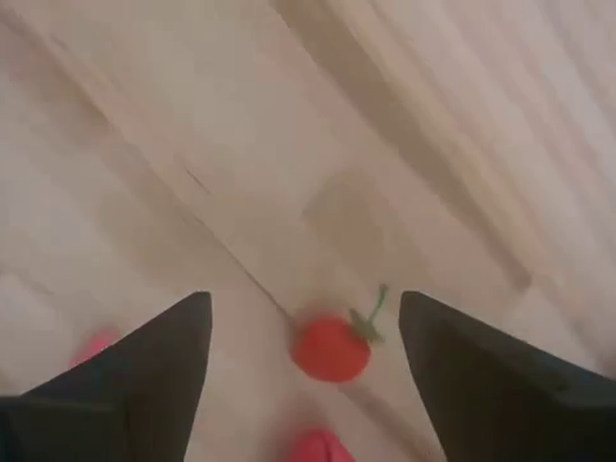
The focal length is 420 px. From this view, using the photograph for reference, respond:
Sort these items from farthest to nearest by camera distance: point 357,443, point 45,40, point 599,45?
point 599,45
point 357,443
point 45,40

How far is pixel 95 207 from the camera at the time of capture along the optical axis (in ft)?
0.694

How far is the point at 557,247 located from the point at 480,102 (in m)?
0.116

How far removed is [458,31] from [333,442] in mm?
265

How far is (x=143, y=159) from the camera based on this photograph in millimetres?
216

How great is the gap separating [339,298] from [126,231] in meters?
0.130

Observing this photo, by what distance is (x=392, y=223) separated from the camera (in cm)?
26.3

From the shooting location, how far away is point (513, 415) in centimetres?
6.8

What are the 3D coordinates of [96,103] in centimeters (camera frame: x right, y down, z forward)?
(-11.0, -6.6, 20.7)

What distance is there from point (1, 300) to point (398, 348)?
0.761 feet

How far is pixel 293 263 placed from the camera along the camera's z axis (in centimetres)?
24.7

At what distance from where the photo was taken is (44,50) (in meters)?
0.197

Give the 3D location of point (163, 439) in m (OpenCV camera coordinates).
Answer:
(-0.025, 0.036, 0.070)

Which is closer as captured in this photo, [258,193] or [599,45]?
[258,193]

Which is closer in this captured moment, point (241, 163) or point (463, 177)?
point (241, 163)

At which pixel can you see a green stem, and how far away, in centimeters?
(367,329), 26.5 centimeters

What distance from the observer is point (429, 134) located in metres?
0.264

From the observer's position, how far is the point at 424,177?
26.6 cm
